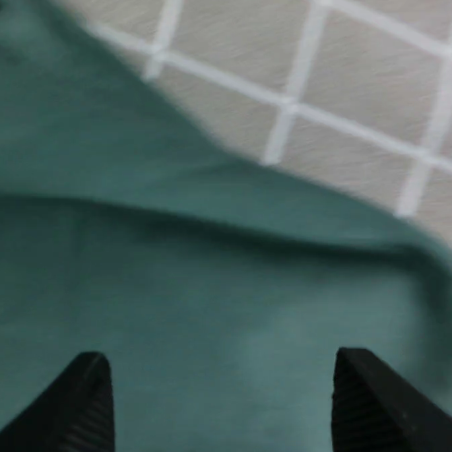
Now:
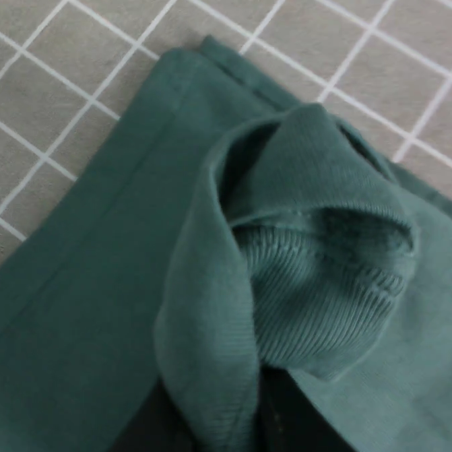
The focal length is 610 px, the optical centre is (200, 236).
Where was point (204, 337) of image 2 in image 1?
moved
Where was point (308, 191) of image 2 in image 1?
moved
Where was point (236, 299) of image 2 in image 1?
moved
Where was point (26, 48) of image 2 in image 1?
out of view
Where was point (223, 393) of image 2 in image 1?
moved
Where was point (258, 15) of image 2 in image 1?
out of view
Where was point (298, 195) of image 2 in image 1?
moved
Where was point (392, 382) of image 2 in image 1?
out of view
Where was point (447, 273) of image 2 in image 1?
out of view
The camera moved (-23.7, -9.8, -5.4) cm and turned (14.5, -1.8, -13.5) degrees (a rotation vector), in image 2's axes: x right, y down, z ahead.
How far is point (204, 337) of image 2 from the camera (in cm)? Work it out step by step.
Match in image 1: it moved, so can't triangulate
Estimated depth ≈ 9.3 cm
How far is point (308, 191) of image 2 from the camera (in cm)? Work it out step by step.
Match in image 1: it moved, so can't triangulate
Estimated depth ≈ 11.3 cm
